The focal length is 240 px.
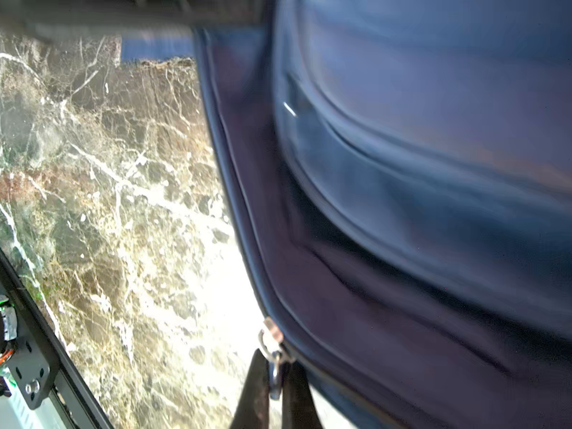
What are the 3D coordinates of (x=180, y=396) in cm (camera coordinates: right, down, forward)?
(-8.7, 14.0, 18.9)

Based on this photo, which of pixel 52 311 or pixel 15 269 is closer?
pixel 52 311

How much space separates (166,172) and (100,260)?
11.5 cm

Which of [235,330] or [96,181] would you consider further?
[96,181]

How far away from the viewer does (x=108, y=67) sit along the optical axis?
225mm

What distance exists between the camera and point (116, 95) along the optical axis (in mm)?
220

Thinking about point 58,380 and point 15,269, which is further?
point 15,269

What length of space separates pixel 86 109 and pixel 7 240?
0.704 feet

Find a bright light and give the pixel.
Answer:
(210,277)

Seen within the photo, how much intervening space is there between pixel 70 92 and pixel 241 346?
0.297 meters

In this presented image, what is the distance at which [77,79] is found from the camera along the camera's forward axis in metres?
0.242

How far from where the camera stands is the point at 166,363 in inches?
7.67

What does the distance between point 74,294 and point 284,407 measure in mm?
283

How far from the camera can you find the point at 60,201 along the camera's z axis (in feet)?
0.821

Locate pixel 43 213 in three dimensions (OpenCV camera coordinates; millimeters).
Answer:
(-281, -1, 262)

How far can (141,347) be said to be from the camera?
20.5 cm

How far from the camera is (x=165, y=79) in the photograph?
0.199 m

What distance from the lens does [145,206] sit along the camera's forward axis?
0.205 metres
